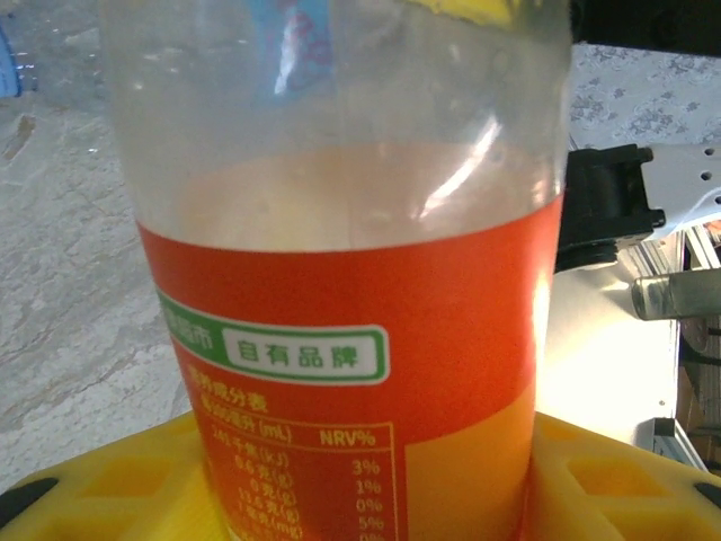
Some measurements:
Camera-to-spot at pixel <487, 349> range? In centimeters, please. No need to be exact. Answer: The distance between the lens and the spot at pixel <487, 349> is 5 cm.
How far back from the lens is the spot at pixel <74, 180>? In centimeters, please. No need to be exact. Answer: The spot at pixel <74, 180> sits 22 cm from the camera.
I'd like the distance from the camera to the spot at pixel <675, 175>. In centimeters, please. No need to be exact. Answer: The camera sees the spot at pixel <675, 175> at a depth of 30 cm.
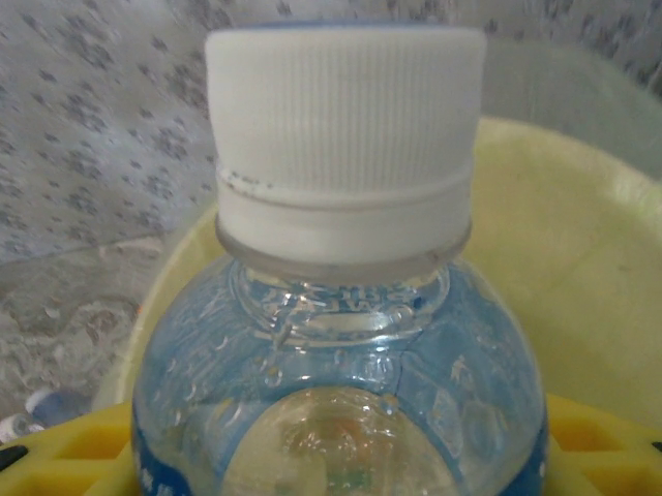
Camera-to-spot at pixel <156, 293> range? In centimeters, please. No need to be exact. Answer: The distance between the lens and the spot at pixel <156, 293> is 20 cm.
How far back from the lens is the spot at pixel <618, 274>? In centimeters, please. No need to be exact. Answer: The spot at pixel <618, 274> sits 21 cm from the camera.
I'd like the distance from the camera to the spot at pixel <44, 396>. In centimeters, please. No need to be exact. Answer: The camera sees the spot at pixel <44, 396> at a depth of 49 cm.
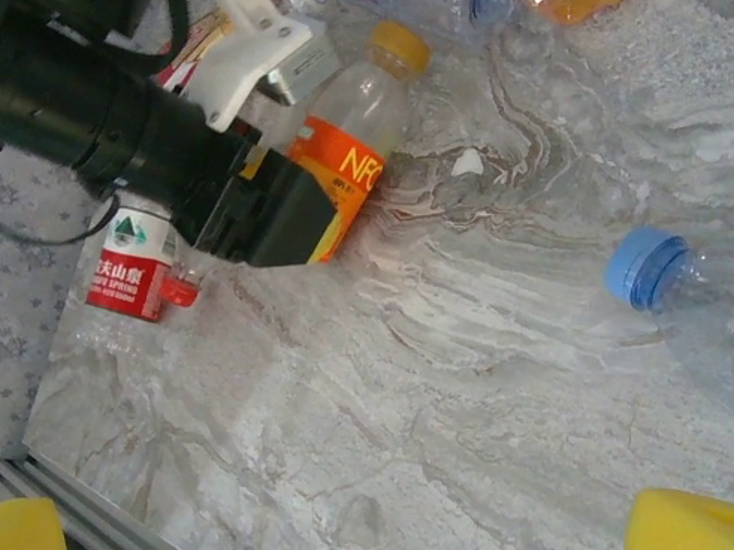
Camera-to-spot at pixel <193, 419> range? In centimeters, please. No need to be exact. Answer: The distance between the lens and the spot at pixel <193, 419> is 45 cm.
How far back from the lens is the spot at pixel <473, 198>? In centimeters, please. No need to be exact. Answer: The spot at pixel <473, 198> sits 35 cm from the camera.
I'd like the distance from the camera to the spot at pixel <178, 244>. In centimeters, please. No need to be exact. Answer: The camera sees the spot at pixel <178, 244> at a depth of 52 cm.
